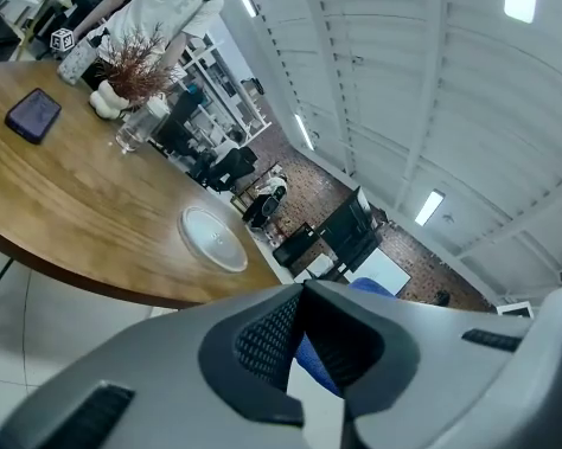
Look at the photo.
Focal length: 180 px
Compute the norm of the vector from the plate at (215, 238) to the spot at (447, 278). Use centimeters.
445.2 cm

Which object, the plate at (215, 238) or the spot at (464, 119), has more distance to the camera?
It would be the spot at (464, 119).

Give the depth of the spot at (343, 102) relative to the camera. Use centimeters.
249.4 cm, roughly.

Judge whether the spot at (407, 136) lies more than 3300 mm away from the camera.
No

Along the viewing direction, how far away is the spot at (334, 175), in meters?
Approximately 4.457 m.

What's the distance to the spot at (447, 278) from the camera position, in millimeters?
It's about 2820 mm away.

